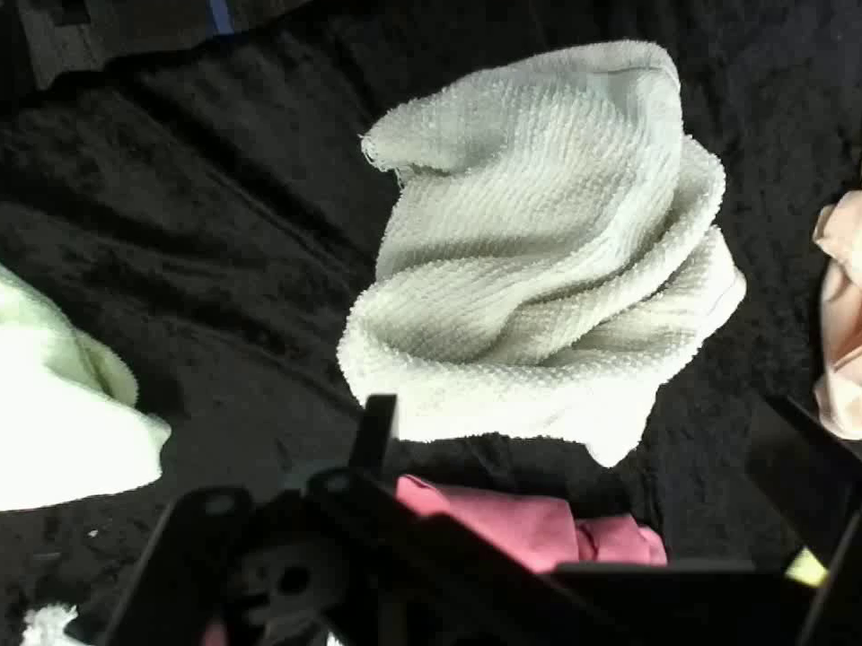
Measure the width of the white cloth at (559, 285) from the image. (Unit: centimetres) Tell me briefly.
Answer: The white cloth at (559, 285) is approximately 17.9 cm in width.
depth of the white cloth at (559, 285)
(Unit: centimetres) Tell me briefly.
Answer: Looking through the camera, the white cloth at (559, 285) is about 29.9 cm away.
